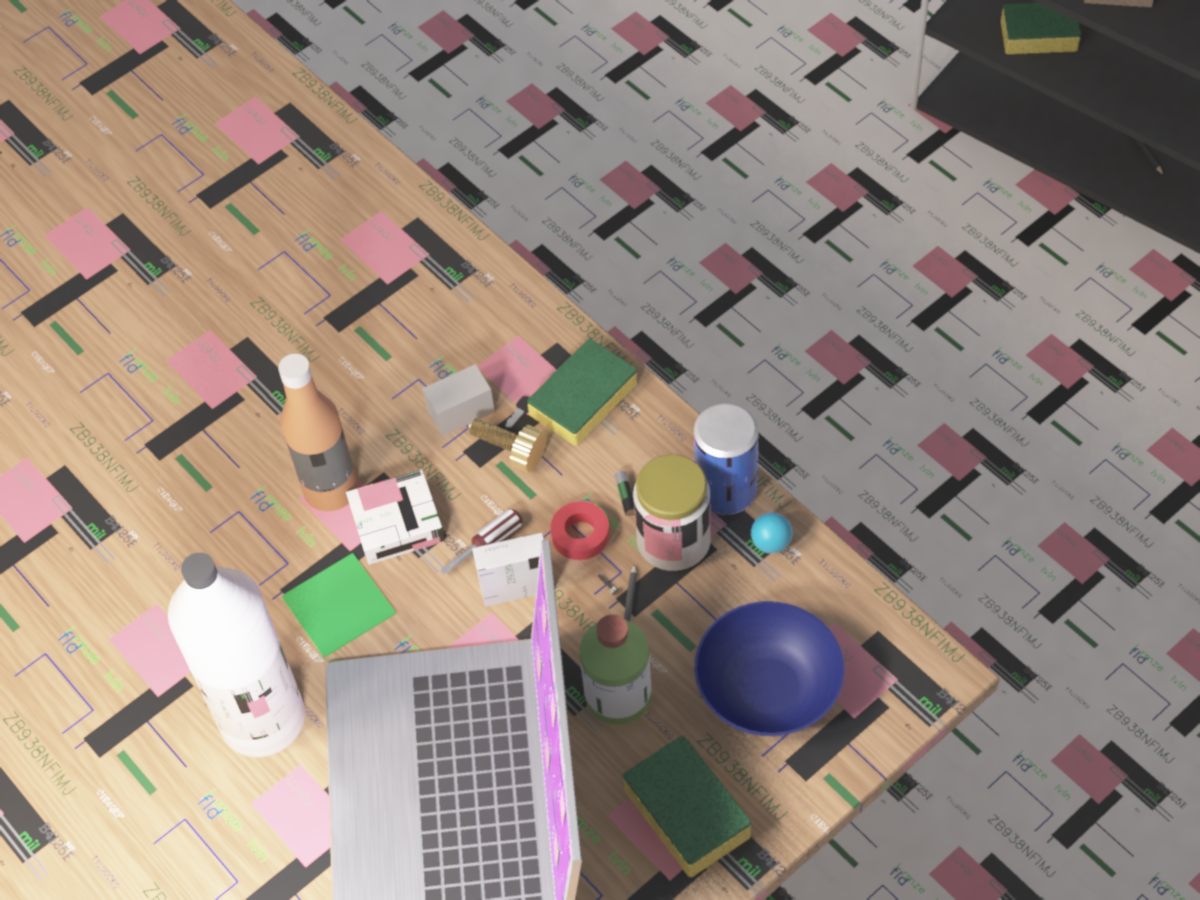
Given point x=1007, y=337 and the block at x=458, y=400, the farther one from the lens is point x=1007, y=337.
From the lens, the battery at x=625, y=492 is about 2.24 m away.
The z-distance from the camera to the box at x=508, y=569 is 2.14 m.
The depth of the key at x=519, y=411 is 2.32 m.
